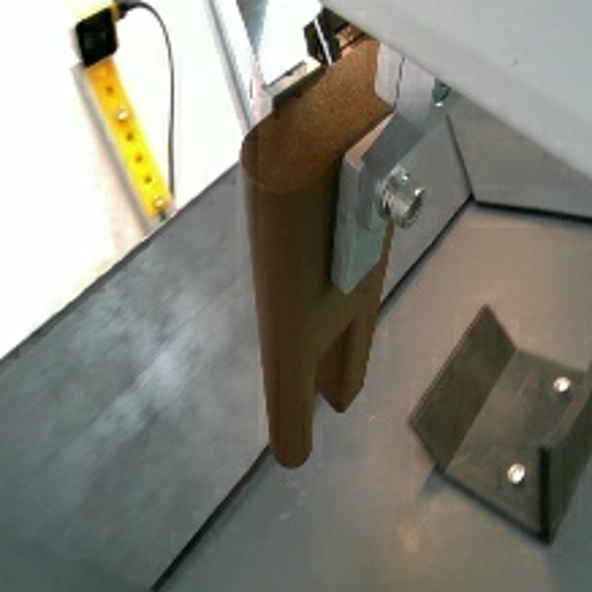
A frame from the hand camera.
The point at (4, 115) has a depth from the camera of 44.4 cm.
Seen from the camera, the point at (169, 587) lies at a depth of 35.0 cm.
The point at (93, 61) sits 42.9 cm from the camera.
